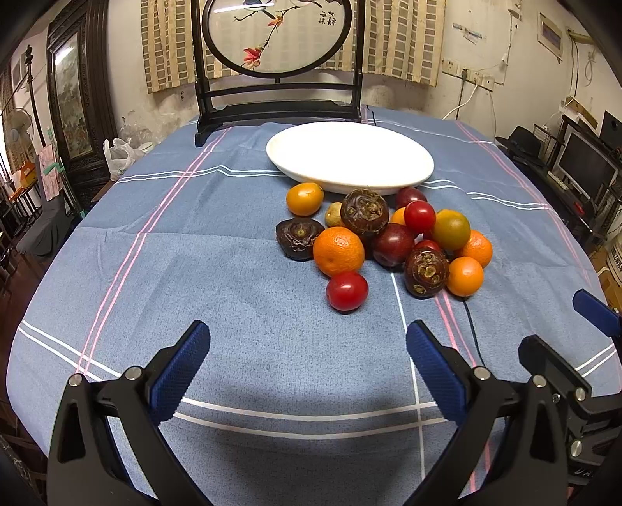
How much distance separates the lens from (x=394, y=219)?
0.232m

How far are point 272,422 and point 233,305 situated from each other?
0.099 m

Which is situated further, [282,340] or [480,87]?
[480,87]

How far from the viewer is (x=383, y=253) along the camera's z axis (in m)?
0.202

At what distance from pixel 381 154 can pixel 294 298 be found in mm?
313

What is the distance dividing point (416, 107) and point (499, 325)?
1.216 m

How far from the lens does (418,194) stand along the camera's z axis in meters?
0.251

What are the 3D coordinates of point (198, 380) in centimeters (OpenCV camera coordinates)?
(-8.1, 9.2, 14.2)

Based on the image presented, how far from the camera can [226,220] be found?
0.259m

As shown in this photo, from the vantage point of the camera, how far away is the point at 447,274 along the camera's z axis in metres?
0.183

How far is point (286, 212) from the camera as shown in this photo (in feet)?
0.889

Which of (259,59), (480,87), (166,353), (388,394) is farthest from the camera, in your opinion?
(480,87)

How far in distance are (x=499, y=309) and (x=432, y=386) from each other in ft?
0.572

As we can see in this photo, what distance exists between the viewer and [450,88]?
0.862 meters

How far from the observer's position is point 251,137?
1.394ft

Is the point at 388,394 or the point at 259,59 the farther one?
the point at 259,59

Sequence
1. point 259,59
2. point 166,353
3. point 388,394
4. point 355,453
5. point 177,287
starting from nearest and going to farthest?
point 166,353 < point 355,453 < point 388,394 < point 177,287 < point 259,59

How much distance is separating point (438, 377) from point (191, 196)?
0.331m

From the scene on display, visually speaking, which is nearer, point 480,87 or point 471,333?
point 471,333

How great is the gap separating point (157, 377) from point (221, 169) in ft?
1.097

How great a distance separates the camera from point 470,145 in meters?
0.485

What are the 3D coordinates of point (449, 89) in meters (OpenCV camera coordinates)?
(0.720, -0.847, 0.866)

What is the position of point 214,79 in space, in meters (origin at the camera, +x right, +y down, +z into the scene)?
(-0.478, -0.869, 0.894)
